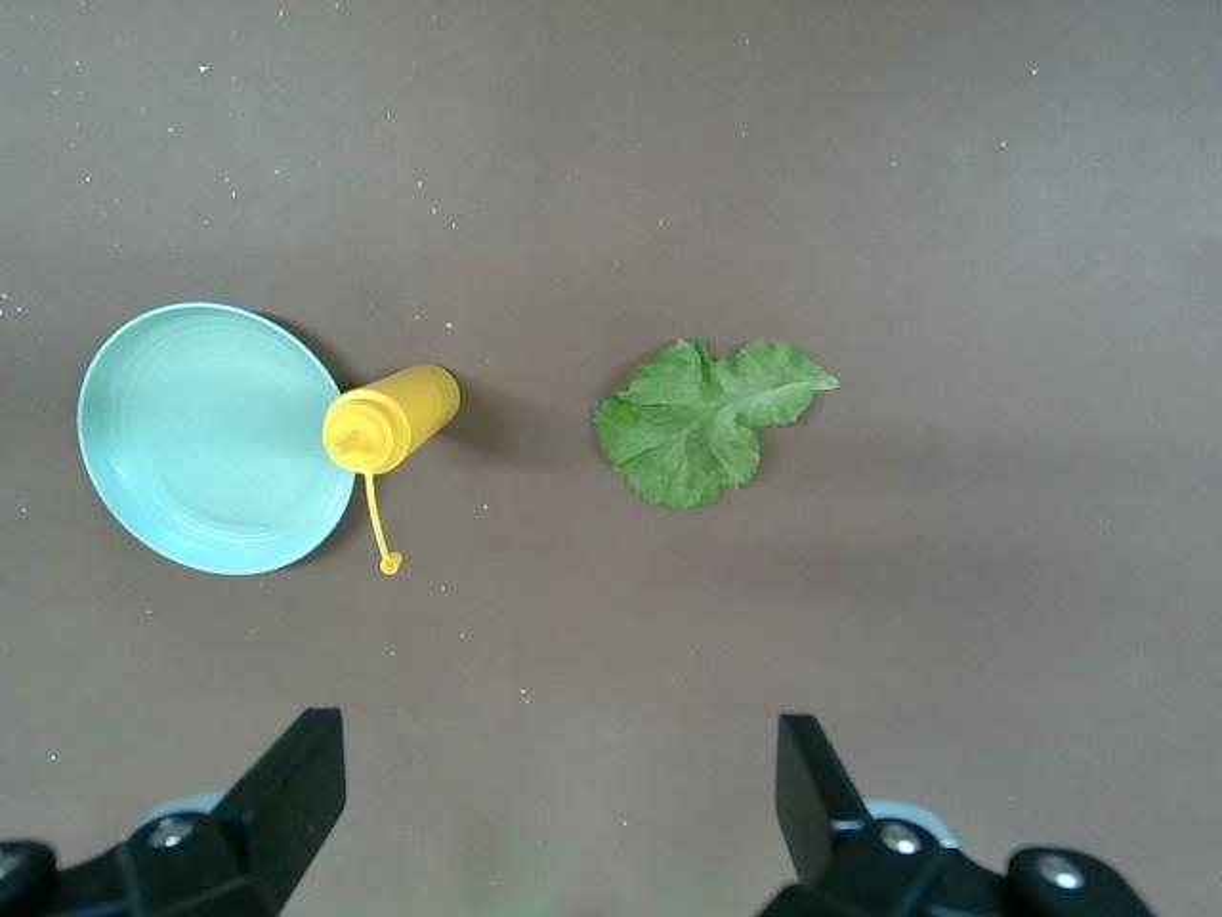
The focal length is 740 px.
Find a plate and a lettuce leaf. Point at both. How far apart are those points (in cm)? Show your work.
Plate: pixel (205, 402), depth ≈ 53.3 cm
Lettuce leaf: pixel (680, 430), depth ≈ 53.2 cm
Difference in the image plane ≈ 34.5 cm
Depth difference = 53.3 - 53.2 = 0.1 cm
Straight-line distance = sqrt(difference in the image plane^2 + depth difference^2) = sqrt(34.5^2 + 0.1^2) = 34.5 cm
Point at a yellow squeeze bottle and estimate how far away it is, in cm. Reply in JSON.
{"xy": [379, 421], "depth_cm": 38.6}
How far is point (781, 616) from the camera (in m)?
0.58
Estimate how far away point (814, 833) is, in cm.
12.0
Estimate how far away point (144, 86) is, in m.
0.49
